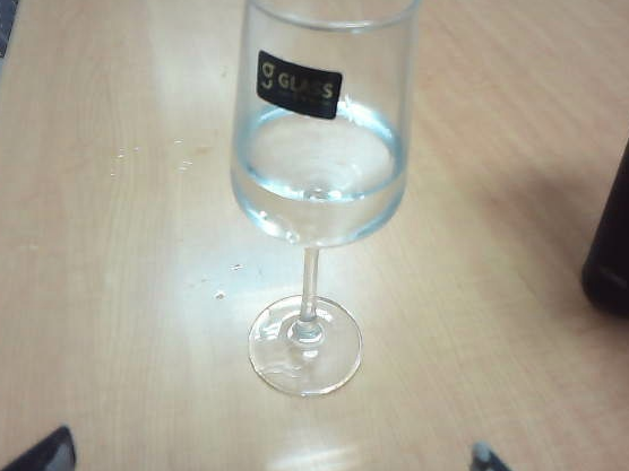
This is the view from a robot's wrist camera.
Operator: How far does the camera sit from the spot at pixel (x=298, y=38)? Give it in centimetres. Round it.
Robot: 15 cm
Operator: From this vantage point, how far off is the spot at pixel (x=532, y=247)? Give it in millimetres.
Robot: 397 mm
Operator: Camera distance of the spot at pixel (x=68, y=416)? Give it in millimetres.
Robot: 289 mm
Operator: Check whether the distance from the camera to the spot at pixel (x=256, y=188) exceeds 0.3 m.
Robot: no
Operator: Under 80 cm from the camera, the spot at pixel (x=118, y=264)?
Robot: yes
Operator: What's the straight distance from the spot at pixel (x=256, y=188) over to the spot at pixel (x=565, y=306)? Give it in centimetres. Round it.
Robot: 26 cm
